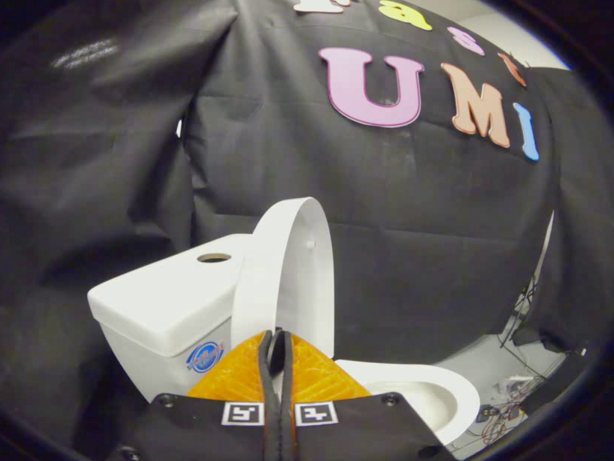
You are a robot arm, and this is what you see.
So how far away from us is point (174, 267) in this picture? Answer: 24.3 cm
nearer the camera? point (487, 187) or the tank at (165, 299) Answer: the tank at (165, 299)
Kindly provide the distance between point (174, 267) and the tank at (165, 299). Answer: 8.6 cm
How far is the bowl at (434, 400) from me, looking through this camera? Answer: 33.2 cm
Please compare point (477, 325) and point (130, 90) and say which is nearer to the camera. Answer: point (130, 90)
